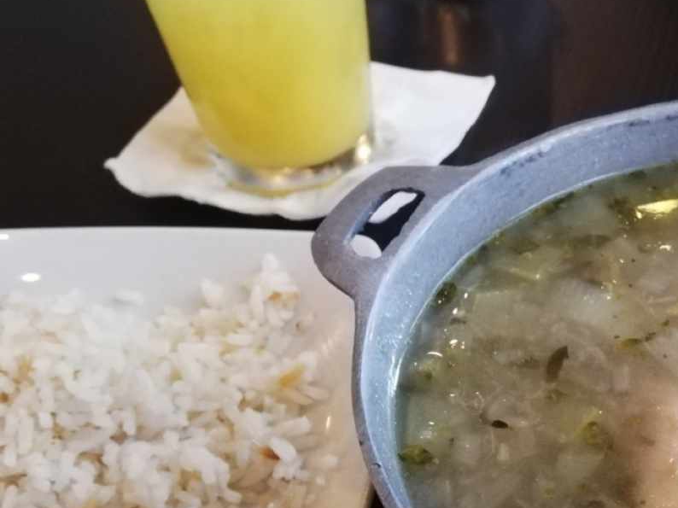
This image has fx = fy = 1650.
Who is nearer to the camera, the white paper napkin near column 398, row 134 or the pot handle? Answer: The pot handle.
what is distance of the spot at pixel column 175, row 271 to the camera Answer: Around 544 mm.
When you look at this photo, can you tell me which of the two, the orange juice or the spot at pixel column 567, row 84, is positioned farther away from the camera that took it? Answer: The spot at pixel column 567, row 84.
